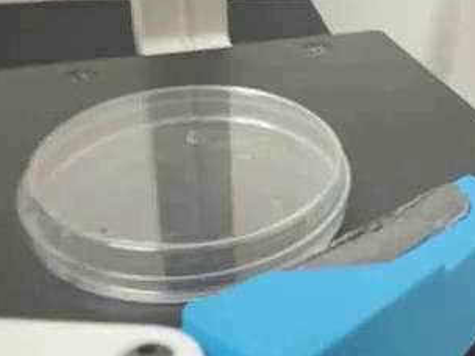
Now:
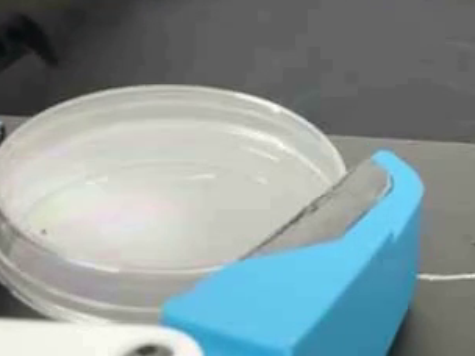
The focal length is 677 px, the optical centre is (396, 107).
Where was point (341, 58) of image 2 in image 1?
out of view
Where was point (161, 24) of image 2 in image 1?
out of view
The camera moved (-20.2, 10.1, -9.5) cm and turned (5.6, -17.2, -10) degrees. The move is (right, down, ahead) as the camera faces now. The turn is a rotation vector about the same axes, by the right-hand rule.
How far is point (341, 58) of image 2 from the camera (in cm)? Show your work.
In image 1: out of view, so can't triangulate
Estimated depth: about 69.2 cm
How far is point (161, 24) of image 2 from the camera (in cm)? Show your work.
In image 1: out of view, so can't triangulate
Estimated depth: about 73.1 cm
